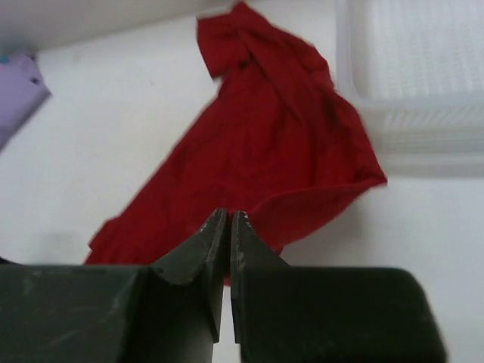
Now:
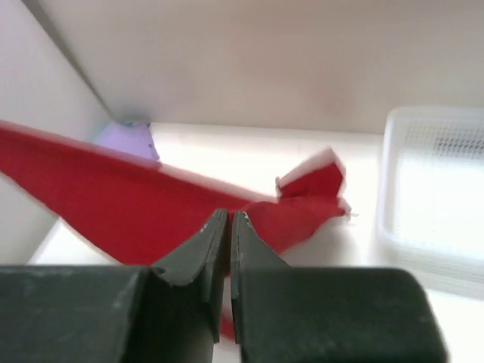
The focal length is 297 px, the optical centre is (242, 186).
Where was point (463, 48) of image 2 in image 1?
out of view
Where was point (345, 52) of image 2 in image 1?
out of view
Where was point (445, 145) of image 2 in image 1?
out of view
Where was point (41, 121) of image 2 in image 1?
out of view
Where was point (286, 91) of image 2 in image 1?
out of view
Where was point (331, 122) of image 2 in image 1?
out of view
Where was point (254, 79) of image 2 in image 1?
out of view
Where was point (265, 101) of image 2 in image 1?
out of view
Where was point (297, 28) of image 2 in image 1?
out of view
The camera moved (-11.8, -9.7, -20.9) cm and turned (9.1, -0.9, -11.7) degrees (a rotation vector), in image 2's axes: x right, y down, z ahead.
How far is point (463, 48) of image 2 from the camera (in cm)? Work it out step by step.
In image 1: out of view, so can't triangulate
Depth by eye ~ 56.3 cm
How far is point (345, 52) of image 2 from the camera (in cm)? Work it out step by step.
In image 1: out of view, so can't triangulate
Depth by eye ~ 62.9 cm
